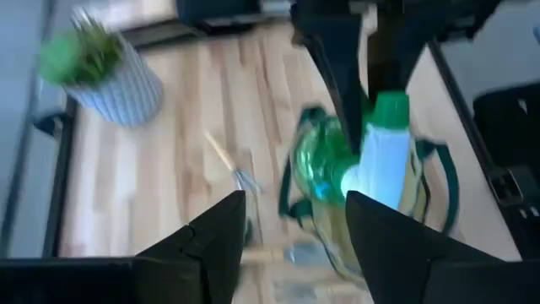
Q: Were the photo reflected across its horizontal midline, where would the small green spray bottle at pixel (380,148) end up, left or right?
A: Right
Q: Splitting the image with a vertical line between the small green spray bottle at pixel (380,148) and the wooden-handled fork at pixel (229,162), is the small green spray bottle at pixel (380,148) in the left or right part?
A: Right
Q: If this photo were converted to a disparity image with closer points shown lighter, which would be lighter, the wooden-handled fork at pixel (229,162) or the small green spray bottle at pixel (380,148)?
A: The small green spray bottle
